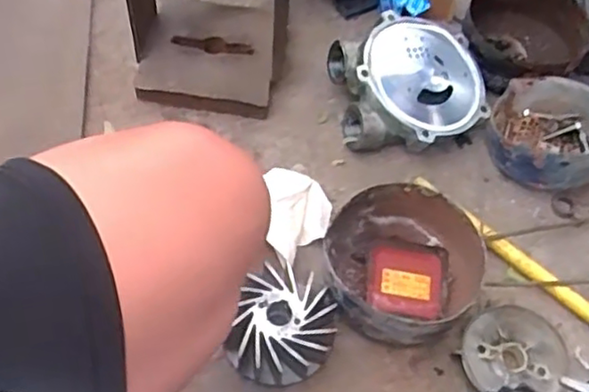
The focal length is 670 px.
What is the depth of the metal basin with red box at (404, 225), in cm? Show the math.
Opposite edges: (324, 255), (486, 255)
Real size ≈ 20.4 cm
Apparent size = 486 - 324 = 162 px
Distance = focal length * real size / apparent size = 670 * 20.4 / 162 = 84.4 cm
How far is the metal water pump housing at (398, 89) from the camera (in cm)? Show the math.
Opposite edges: (328, 76), (483, 77)
Real size ≈ 22.7 cm
Apparent size = sqrt((483 - 328)^2 + (77 - 76)^2) = 155 px
Distance = focal length * real size / apparent size = 670 * 22.7 / 155 = 98.1 cm
